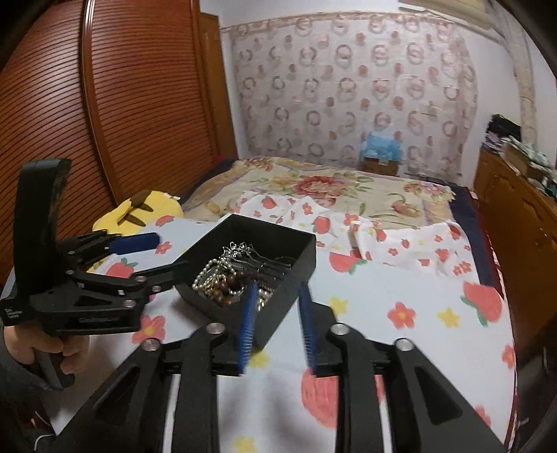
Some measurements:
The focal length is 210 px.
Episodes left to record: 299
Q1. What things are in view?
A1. Black box, beads and chains, table, patterned tablecloth, curtain, wooden cabinet, yellow object, hand, black gripper

Q2. what depth is the black open box located at (258, 227) at
(in mm) No need to be exact.
A2. 279

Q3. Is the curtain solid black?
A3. No, it's pale and patterned.

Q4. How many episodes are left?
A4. 299 episodes

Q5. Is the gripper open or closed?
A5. The gripper is open.

